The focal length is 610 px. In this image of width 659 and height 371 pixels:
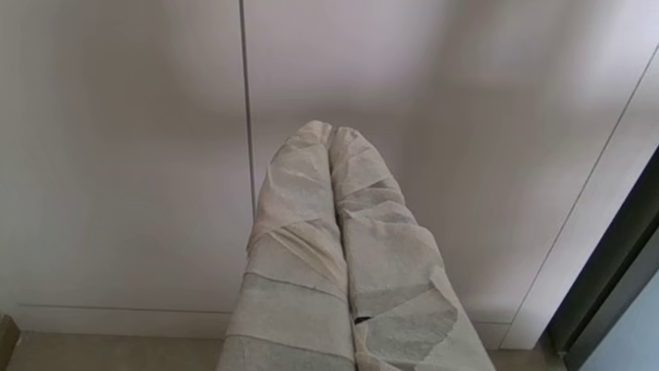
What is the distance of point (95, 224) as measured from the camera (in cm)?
92.5

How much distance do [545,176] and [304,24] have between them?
0.41 metres

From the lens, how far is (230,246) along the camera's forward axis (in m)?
0.98

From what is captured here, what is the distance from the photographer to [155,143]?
803 millimetres

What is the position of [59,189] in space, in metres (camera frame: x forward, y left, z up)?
(0.860, 0.397, -0.005)

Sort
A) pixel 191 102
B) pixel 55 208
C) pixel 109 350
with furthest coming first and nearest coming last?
pixel 109 350
pixel 55 208
pixel 191 102

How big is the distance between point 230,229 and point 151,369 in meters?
0.41

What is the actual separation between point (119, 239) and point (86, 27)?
15.84 inches

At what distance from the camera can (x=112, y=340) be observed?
3.896ft

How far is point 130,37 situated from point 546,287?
2.613 ft

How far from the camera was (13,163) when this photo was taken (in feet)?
2.67

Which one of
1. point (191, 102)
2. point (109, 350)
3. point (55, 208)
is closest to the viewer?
point (191, 102)

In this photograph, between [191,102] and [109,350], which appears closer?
[191,102]

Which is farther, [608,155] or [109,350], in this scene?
[109,350]

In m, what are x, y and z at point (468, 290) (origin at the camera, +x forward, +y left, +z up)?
(1.085, -0.235, -0.180)

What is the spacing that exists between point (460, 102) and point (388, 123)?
0.09m

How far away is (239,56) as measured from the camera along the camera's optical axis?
27.75 inches

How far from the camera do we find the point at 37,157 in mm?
808

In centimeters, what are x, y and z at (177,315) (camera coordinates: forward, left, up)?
(114.4, 29.4, -24.6)

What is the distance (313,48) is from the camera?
0.70 meters

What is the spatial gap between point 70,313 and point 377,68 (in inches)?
30.76

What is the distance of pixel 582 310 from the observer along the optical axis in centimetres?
109.7

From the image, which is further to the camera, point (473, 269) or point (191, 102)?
point (473, 269)
